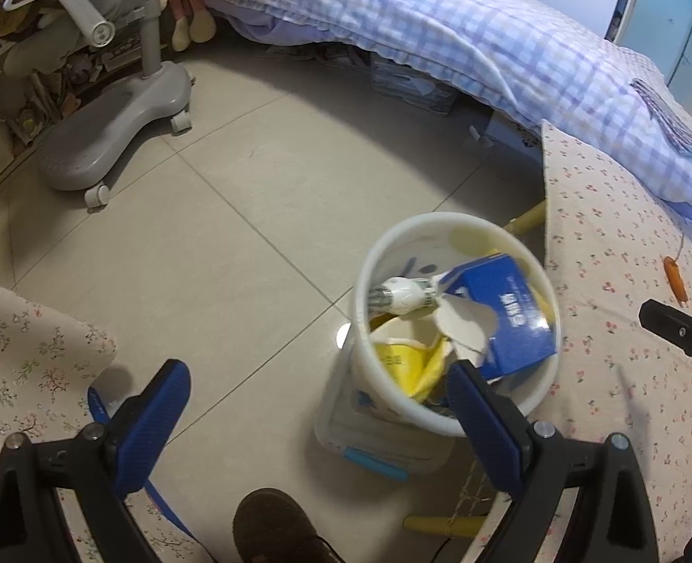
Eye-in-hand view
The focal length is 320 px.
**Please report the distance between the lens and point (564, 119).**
The camera is 16.2 inches from point (564, 119).

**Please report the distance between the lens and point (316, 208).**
The camera is 25.5 inches from point (316, 208).

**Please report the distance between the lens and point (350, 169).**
The camera is 27.9 inches from point (350, 169).

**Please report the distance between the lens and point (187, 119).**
The camera is 28.6 inches from point (187, 119).

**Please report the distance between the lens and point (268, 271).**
The camera is 22.6 inches from point (268, 271).

